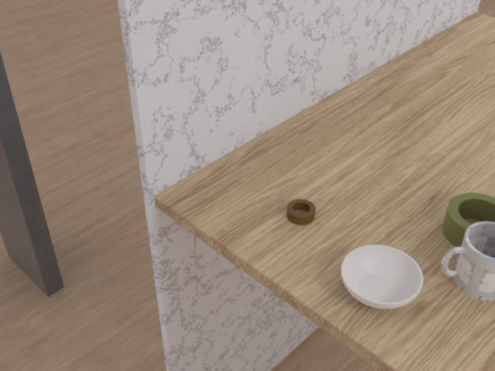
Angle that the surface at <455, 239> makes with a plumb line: 0°
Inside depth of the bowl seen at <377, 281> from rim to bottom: 0.036 metres
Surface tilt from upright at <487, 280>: 1°
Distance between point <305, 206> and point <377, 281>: 0.206 metres
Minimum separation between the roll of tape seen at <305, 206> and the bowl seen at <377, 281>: 0.124 metres
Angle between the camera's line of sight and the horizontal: 39°
